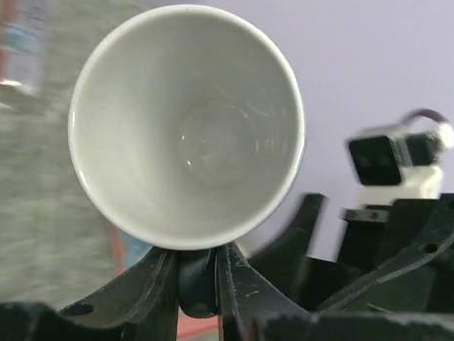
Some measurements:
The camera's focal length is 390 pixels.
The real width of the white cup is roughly 6 centimeters.
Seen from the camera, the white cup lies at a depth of 14 centimeters.
